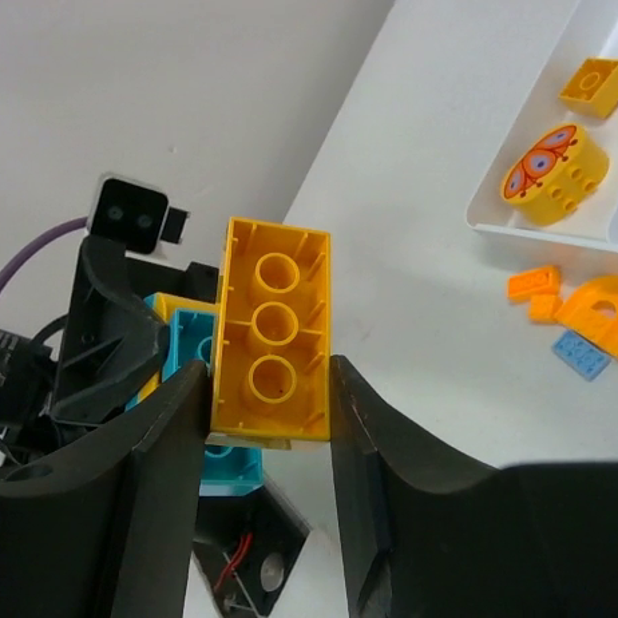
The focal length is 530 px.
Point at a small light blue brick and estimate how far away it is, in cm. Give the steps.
Pixel: (574, 349)
Opposite edges: (560, 338), (601, 371)
Apparent size = sqrt((601 - 560)^2 + (371 - 338)^2) = 53 px
Real size ≈ 3.1 cm
Depth = focal length * real size / apparent size = 530 * 3.1 / 53 = 31.0 cm
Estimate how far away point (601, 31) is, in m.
0.377
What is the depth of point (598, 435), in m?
0.276
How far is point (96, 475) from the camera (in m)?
0.069
